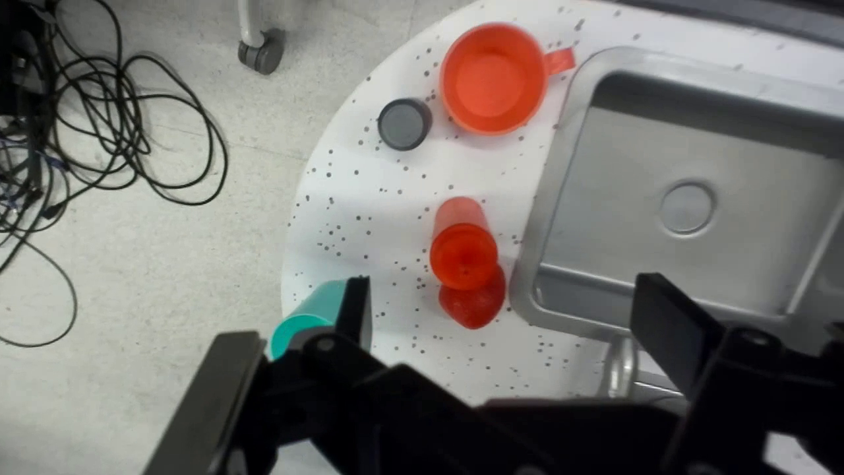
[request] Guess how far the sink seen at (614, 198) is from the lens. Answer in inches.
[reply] ~14.6 in.
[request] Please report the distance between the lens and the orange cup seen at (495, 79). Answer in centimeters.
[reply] ~29.6 cm.
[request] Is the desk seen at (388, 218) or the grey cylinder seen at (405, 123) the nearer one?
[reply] The grey cylinder.
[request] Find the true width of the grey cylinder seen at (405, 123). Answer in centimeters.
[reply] ~2.9 cm.
